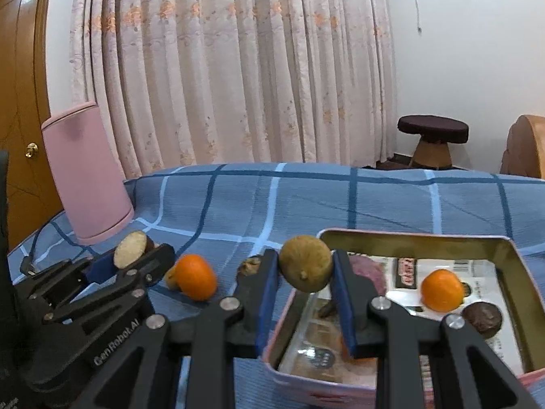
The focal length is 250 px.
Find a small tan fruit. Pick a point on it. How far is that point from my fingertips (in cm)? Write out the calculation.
Where the fingertips would meet: at (304, 263), depth ≈ 12.9 cm
Small tan fruit: at (305, 256), depth ≈ 11.0 cm
Forward = object depth - fingertip depth = 11.0 - 12.9 = -1.9 cm
Right of the fingertips ≈ 0.0 cm
Down from the fingertips ≈ -0.9 cm
Straight-line distance = √(forward² + right² + down²) = √((-1.9)² + 0.0² + (-0.9)²) = 2.1 cm
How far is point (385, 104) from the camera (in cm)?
215.0
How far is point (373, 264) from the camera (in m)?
0.182
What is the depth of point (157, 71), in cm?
83.5
